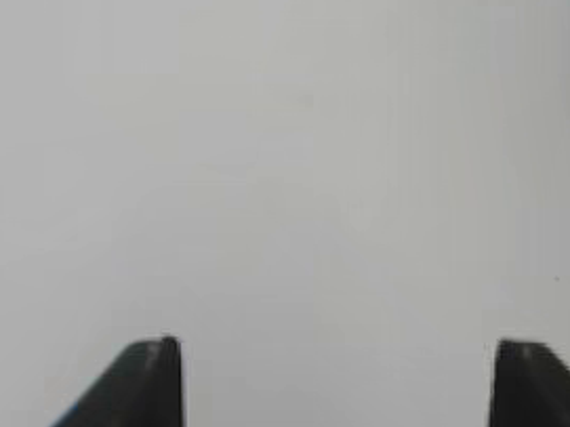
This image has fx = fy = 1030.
The estimated depth of point (272, 160) from the camera is 0.422m.
The segment joining point (312, 87) and point (457, 379) has a length of 0.149m.
Seen from the camera, point (74, 236) lies at a depth of 0.401m.
